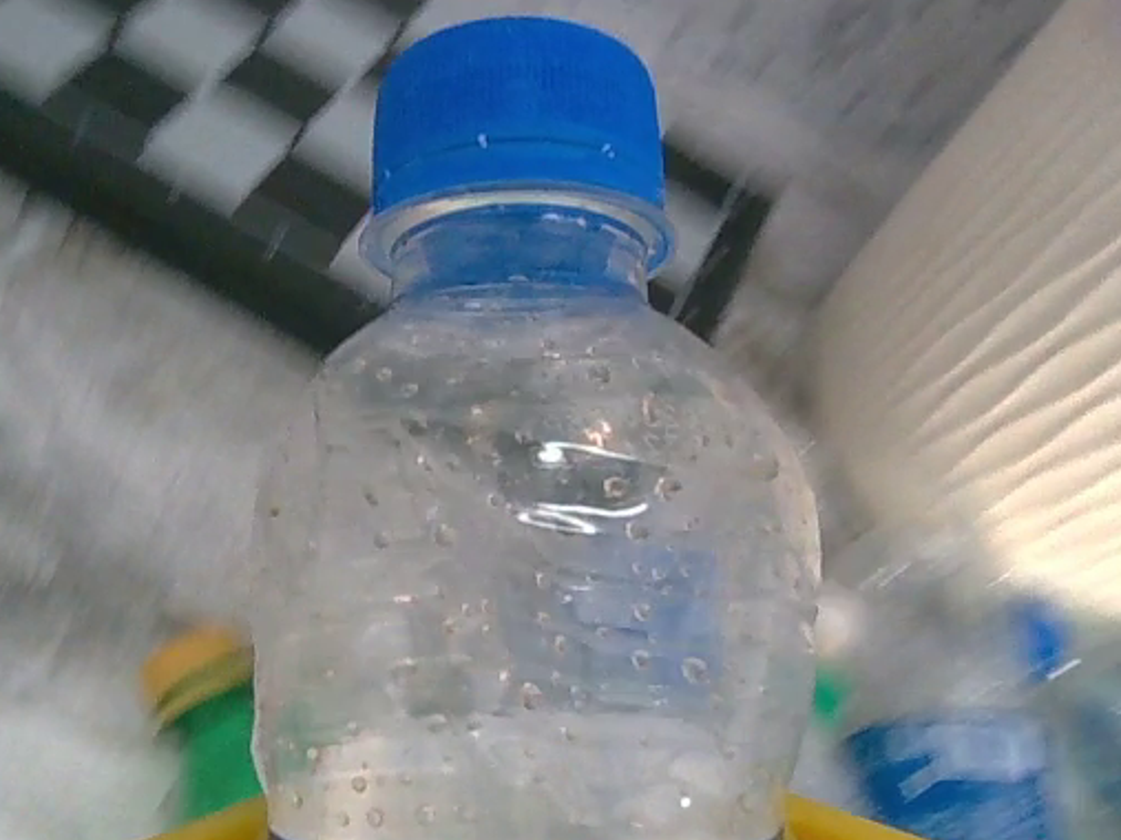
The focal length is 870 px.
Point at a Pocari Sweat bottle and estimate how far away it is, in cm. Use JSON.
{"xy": [533, 615], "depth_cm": 6.4}
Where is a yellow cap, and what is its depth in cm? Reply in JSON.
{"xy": [200, 664], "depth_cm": 24.2}
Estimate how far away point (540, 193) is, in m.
0.08
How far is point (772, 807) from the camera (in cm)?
6.9
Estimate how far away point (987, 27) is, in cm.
46.7
